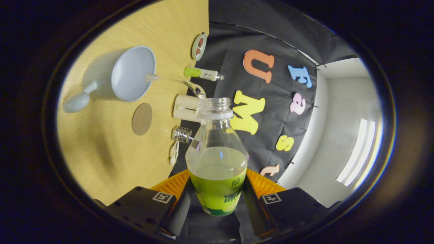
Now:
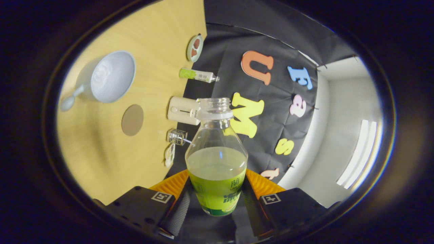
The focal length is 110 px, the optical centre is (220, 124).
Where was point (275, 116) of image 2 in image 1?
[276, 113]
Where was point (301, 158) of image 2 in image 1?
[301, 155]
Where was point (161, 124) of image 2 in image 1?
[166, 122]
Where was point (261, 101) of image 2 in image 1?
[263, 99]
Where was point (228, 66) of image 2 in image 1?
[230, 65]
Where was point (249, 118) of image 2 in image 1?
[251, 115]
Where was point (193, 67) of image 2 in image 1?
[196, 66]
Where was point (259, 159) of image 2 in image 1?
[260, 156]
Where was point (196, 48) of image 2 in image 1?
[199, 47]
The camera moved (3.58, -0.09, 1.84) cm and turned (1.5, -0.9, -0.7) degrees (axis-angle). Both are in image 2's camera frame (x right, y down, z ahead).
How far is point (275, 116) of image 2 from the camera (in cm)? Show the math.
Match in image 1: (276, 113)
Lens distortion: too large to triangulate
Estimated depth: about 86.3 cm
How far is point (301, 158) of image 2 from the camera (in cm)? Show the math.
Match in image 1: (301, 155)
Lens distortion: too large to triangulate
Estimated depth: about 104.6 cm
